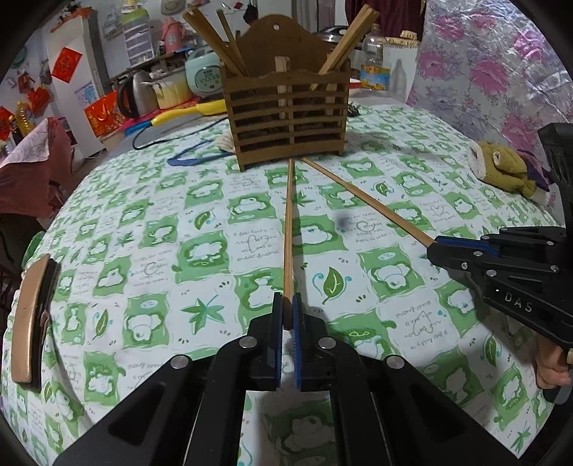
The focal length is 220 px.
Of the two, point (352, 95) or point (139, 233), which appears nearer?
point (139, 233)

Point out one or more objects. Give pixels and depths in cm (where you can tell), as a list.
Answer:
- blue band (190, 158)
- brown plush toy (501, 172)
- slatted wooden holder (287, 118): 22.5 cm
- green-and-white tablecloth (150, 229): 19.4 cm

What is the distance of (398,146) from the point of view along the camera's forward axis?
0.955ft

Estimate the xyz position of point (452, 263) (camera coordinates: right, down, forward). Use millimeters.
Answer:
(120, 14, 127)

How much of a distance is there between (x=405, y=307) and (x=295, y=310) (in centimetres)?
8.2

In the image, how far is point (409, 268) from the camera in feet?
0.499

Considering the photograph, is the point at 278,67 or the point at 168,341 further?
the point at 278,67

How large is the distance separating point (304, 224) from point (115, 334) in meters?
0.184

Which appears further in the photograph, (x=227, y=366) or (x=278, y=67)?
(x=278, y=67)

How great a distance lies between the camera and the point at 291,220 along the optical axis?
0.617ft

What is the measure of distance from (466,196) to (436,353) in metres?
0.208

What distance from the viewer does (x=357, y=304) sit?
137 millimetres

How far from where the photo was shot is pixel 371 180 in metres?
0.229

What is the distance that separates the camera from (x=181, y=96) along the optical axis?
66.1 cm

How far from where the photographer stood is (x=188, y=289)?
148mm

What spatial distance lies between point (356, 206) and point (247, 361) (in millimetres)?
172

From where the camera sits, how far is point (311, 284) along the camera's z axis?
14.9cm

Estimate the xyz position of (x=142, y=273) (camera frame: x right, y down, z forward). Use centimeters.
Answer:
(-12.4, 2.5, 15.8)
